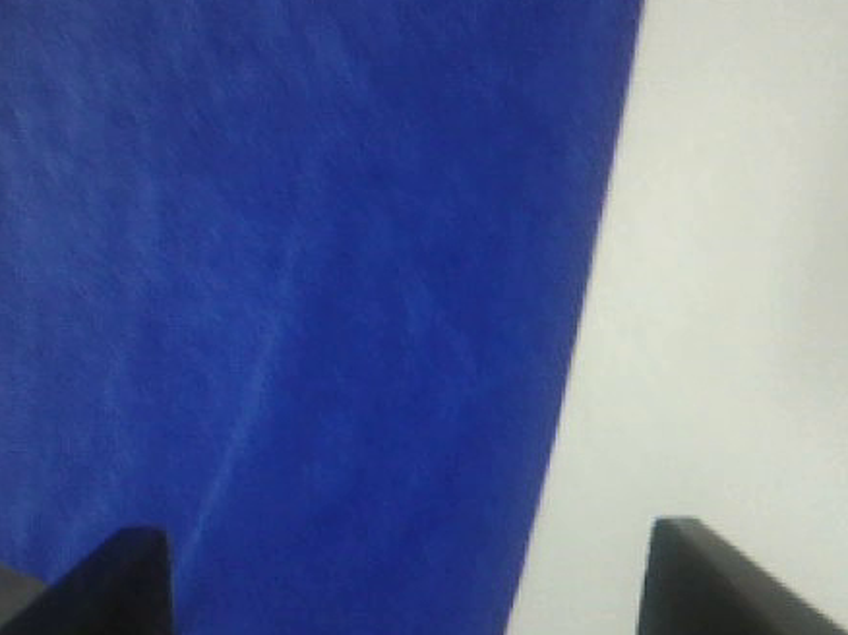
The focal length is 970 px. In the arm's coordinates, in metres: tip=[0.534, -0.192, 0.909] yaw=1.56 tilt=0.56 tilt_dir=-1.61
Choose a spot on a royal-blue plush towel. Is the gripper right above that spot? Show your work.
Royal-blue plush towel: at (229, 192)
Where the gripper would land: (722, 280)
Error right in the image ≈ -0.160 m
Error up in the image ≈ 0.006 m
Image right, in the arm's axes = (cos(yaw), sin(yaw)) = (cos(1.56), sin(1.56)) = (0.011, 1.000)
Image up, in the arm's axes = (-sin(yaw), cos(yaw)) = (-1.000, 0.011)
Move = error right × image right + error up × image up = -0.160 × (0.011, 1.000) + 0.006 × (-1.000, 0.011) = (-0.008, -0.160) m
New position = tip + move = (0.534, -0.192) + (-0.008, -0.160) = (0.526, -0.352) m
Length of the move = √((-0.008)² + (-0.160)²) = 0.160 m
Lined up (within 0.02 m)? 0.160 ≥ 0.02, so no
